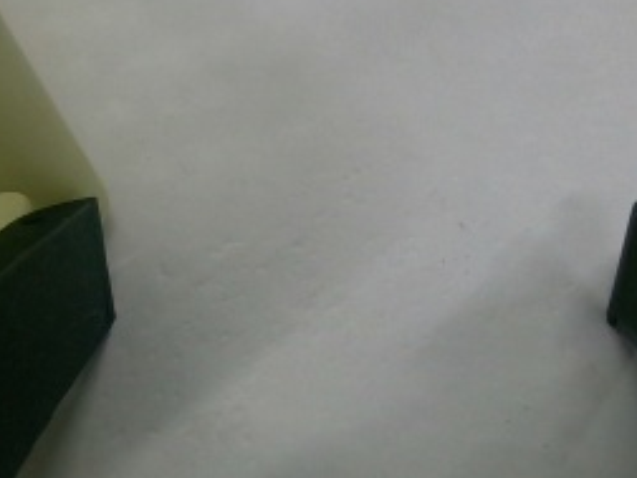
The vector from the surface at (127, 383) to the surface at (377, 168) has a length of 6 cm.
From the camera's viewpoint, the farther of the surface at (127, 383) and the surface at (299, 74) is the surface at (299, 74).
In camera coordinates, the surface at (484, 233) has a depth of 11 cm.
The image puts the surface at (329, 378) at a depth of 9 cm.
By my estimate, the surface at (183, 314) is 10 cm from the camera.
